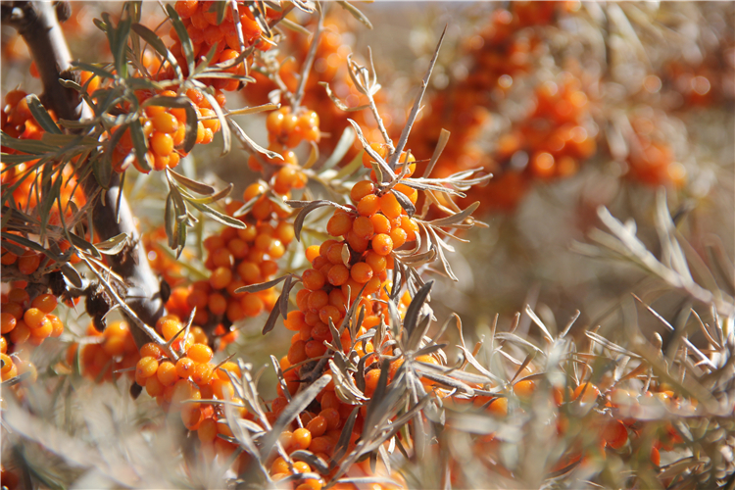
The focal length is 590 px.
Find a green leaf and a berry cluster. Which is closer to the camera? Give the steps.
Green leaf: pixel (181, 35), depth ≈ 17.6 cm
Berry cluster: pixel (327, 312), depth ≈ 20.2 cm
Depths: 17.6 < 20.2
Closer: green leaf
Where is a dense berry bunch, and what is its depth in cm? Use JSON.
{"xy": [168, 130], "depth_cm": 18.4}
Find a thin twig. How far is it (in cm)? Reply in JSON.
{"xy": [416, 107], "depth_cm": 18.5}
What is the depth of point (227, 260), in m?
0.25
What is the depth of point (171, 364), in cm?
20.6
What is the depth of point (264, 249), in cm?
25.6
